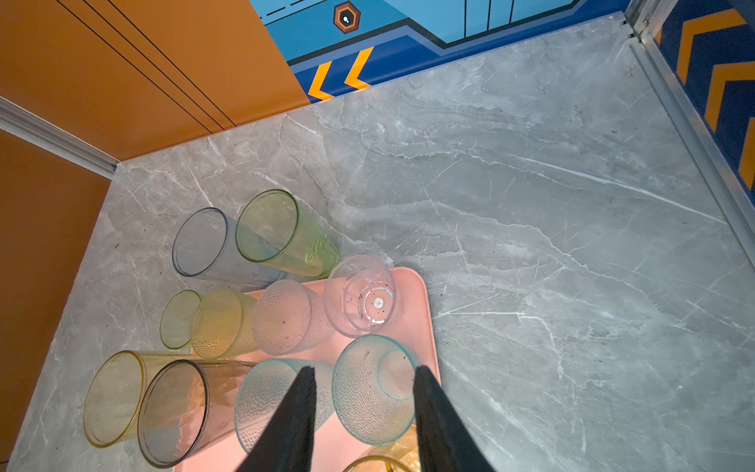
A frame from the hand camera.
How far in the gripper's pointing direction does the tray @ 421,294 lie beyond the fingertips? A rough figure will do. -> The forward distance from the fingertips along the gripper's axis to the tray @ 421,294 is 217 mm.
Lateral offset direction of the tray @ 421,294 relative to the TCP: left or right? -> With respect to the fingers, the tray @ 421,294 is located on the right.
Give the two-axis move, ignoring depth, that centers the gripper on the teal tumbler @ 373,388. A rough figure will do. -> Lining the jaws up with the teal tumbler @ 373,388 requires a translation of 3 mm to the right and 133 mm down.
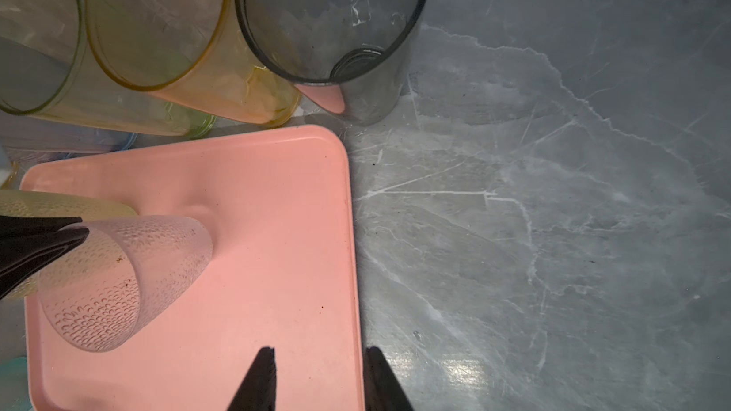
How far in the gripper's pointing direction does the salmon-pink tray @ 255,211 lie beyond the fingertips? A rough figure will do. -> The forward distance from the fingertips along the gripper's axis to the salmon-pink tray @ 255,211 is 180 mm.
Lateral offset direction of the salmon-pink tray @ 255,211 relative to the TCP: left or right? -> With respect to the fingers, the salmon-pink tray @ 255,211 is located on the left.
